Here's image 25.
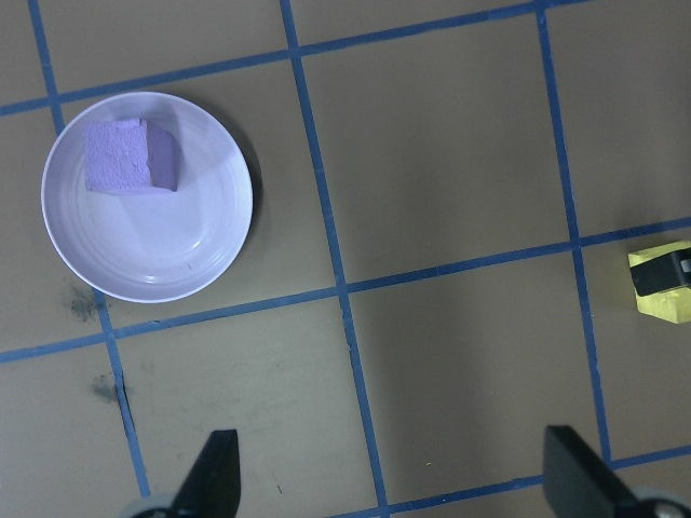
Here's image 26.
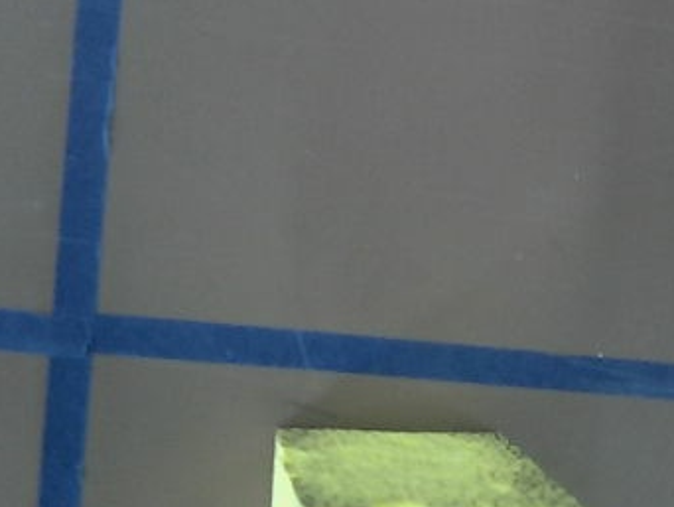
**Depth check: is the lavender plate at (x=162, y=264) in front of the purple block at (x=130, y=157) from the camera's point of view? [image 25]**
No

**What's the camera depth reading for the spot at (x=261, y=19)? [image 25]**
484 millimeters

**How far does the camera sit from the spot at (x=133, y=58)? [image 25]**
485 millimeters

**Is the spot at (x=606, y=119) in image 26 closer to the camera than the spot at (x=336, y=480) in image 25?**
Yes

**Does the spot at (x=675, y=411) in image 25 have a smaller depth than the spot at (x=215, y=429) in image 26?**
No

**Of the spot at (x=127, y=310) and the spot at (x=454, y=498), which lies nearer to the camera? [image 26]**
The spot at (x=454, y=498)

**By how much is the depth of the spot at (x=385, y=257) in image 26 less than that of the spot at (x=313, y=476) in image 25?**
288 millimeters

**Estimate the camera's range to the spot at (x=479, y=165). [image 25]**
496 millimeters

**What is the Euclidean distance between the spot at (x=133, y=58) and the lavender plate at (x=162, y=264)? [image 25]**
203 millimeters

